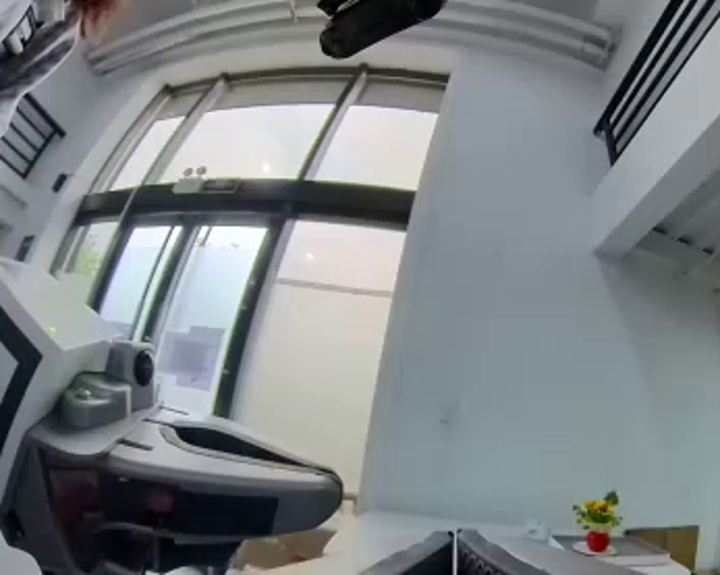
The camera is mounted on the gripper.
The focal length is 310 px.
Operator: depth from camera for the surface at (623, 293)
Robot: I'd estimate 4.8 ft.
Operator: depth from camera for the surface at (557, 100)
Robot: I'd estimate 7.6 ft.
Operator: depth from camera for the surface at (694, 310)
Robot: I'd estimate 4.4 ft.
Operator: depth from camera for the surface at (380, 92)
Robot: I'd estimate 9.7 ft.
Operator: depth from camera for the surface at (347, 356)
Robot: I'd estimate 6.2 ft.
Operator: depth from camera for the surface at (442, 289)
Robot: I'd estimate 5.4 ft.
